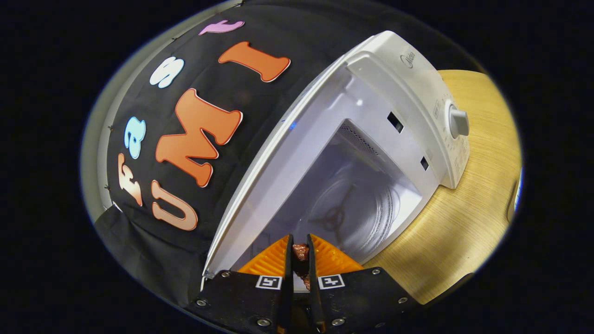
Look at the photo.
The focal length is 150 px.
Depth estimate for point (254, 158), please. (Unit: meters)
0.563 meters
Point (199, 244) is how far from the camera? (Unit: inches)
27.3 inches
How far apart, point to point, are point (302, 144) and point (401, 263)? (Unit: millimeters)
255 millimeters
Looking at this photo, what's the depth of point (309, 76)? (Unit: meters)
0.505 meters
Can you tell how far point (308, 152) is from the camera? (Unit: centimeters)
9.8 centimeters
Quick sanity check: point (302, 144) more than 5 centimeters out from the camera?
yes
